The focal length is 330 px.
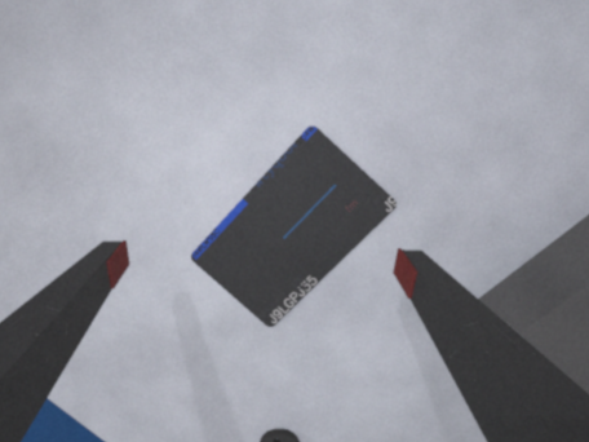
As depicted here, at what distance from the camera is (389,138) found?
0.149 metres

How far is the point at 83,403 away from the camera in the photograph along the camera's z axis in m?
0.177

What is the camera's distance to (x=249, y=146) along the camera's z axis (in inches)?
5.75

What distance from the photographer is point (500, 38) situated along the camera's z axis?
141mm

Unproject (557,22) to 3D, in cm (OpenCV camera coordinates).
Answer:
(10.5, -8.2, 14.1)

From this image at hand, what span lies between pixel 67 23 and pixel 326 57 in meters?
0.116

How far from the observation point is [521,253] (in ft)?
0.548

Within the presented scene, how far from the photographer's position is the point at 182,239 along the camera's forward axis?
156mm

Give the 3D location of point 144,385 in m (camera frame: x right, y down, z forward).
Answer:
(-0.081, 0.085, 0.175)

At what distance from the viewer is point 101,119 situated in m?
0.138

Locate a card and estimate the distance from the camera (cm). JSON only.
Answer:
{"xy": [293, 226], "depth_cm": 15.6}

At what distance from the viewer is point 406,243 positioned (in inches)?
6.40

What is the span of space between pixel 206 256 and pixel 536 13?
174 mm

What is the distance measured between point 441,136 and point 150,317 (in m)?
0.162
